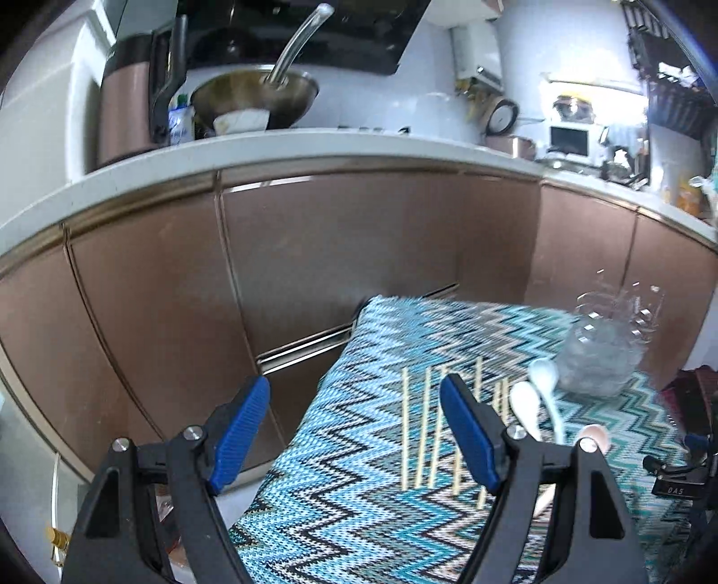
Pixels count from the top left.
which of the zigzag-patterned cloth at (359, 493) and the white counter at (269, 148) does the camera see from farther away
the white counter

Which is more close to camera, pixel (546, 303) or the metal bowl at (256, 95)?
the metal bowl at (256, 95)

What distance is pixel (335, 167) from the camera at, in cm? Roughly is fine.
42 centimetres

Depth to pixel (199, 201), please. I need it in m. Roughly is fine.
0.33 metres

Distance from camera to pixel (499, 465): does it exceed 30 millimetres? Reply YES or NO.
YES

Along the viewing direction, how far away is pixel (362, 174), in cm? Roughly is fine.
46 centimetres

